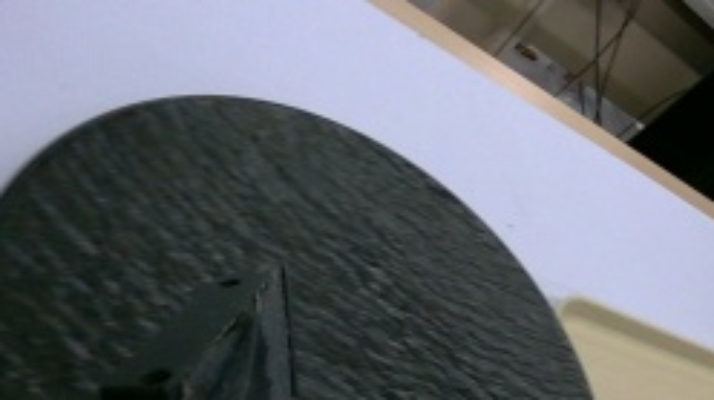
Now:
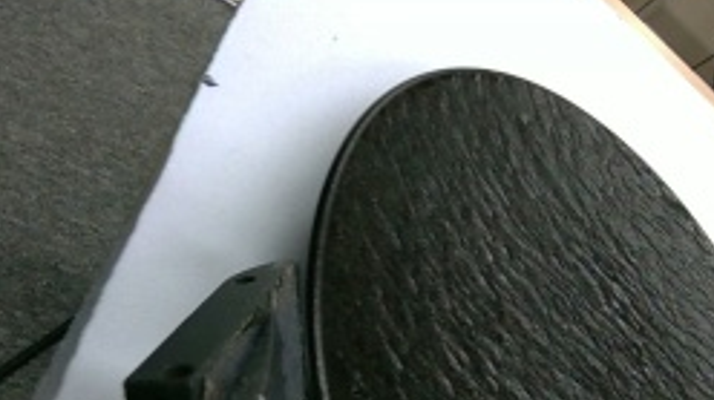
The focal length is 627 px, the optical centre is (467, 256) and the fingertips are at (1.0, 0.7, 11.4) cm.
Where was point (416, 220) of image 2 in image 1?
[120, 231]
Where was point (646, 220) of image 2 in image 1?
[411, 209]
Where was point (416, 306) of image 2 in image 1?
[114, 302]
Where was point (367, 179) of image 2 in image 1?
[49, 200]
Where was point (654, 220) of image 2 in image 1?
[421, 208]
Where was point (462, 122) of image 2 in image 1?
[181, 143]
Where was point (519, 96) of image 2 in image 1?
[252, 115]
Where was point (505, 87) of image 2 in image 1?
[234, 109]
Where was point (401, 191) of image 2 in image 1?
[101, 208]
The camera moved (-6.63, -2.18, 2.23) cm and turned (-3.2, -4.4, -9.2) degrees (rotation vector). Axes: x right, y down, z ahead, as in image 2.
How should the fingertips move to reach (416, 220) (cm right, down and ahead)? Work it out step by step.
Match in image 1: (120, 231)
Lens distortion: small
Without the rotation = (120, 231) rotated by (3.2, 4.4, 9.2) degrees = (189, 148)
Parallax in x = 189 − 416 = -227 px
Pixels from centre = 189 − 467 = -278 px
Depth = (focal length × move right − pixels from centre × move ahead) / parallax = (627 × (-6.63) − (-278) × 2.23) / (-227) = (-4157.01 − (-619.94)) / (-227) = -3537.07 / (-227) = 15.6 cm
Right of the camera = (x − centre x) × depth / focal length = (416 − 467) × 15.6 / 627 = -1.3 cm
Down from the camera = (y − centre y) × depth / focal length = (220 − 256) × 15.6 / 627 = -0.9 cm
Offset = (right, down, depth) − fingertips = (-1.3, -0.9, 15.6) − (1.0, 0.7, 11.4) = (-2.3, -1.6, 4.2) cm
Between the fingers? no
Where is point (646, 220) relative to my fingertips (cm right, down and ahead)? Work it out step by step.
Match in image 1: (411, 209)
Lens distortion: small
Without the rotation = (411, 209) rotated by (3.2, 4.4, 9.2) degrees = (470, 169)
Parallax in x = 470 − 646 = -176 px
Pixels from centre = 470 − 467 = 3 px
Depth = (focal length × move right − pixels from centre × move ahead) / parallax = (627 × (-6.63) − 3 × 2.23) / (-176) = (-4157.01 − 6.69) / (-176) = -4163.7 / (-176) = 23.7 cm
Right of the camera = (x − centre x) × depth / focal length = (646 − 467) × 23.7 / 627 = 6.8 cm
Down from the camera = (y − centre y) × depth / focal length = (220 − 256) × 23.7 / 627 = -1.4 cm
Offset = (right, down, depth) − fingertips = (6.8, -1.4, 23.7) − (1.0, 0.7, 11.4) = (5.8, -2.1, 12.3) cm
Between the fingers? no
